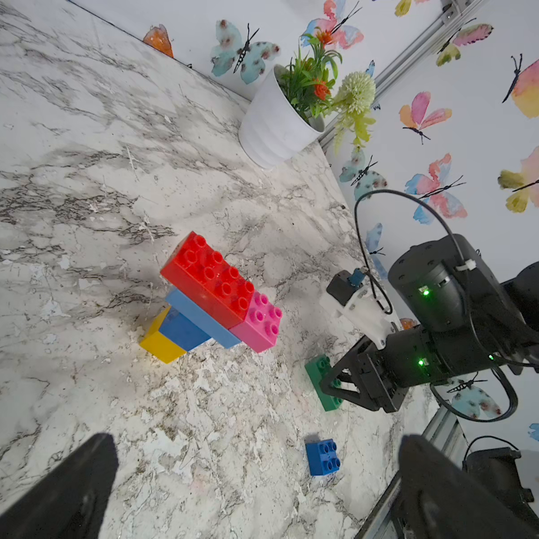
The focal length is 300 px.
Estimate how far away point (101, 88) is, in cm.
38.0
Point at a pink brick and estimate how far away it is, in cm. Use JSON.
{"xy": [258, 330], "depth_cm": 22.4}
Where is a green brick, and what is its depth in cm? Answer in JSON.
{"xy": [327, 399], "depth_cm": 40.4}
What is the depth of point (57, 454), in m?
0.211
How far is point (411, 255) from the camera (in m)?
0.276
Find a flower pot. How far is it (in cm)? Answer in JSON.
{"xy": [276, 133], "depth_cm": 50.1}
